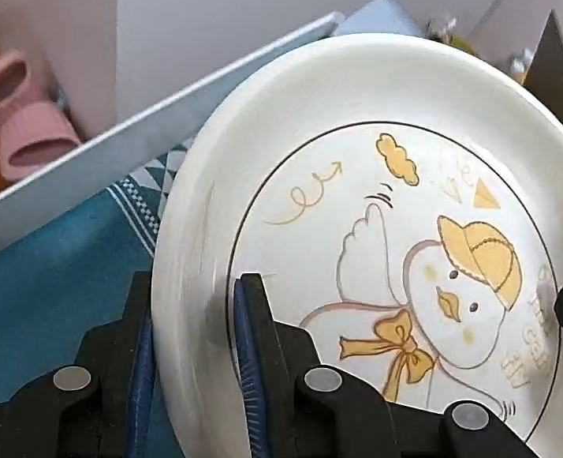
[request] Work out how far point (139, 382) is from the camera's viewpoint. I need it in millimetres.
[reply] The distance from the camera to point (139, 382) is 84 mm.
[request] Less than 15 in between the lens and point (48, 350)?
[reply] yes
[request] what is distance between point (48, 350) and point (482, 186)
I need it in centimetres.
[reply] A string stretched from point (48, 350) to point (482, 186) would measure 18.8 cm.
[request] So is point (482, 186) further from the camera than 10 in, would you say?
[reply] no
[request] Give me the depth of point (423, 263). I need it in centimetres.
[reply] Point (423, 263) appears at a camera distance of 16.2 cm.
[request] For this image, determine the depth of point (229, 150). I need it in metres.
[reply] Point (229, 150) has a depth from the camera of 0.134 m.
